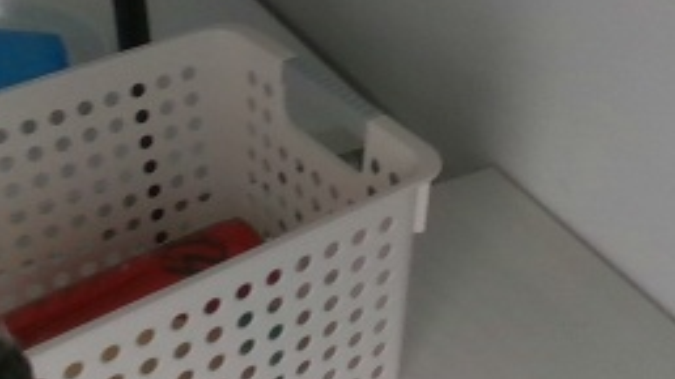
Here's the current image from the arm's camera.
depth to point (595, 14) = 0.62 meters
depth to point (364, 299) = 0.55 meters
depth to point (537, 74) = 0.69 meters
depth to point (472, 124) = 0.77 meters
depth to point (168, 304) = 0.45 meters
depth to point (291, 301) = 0.51 meters
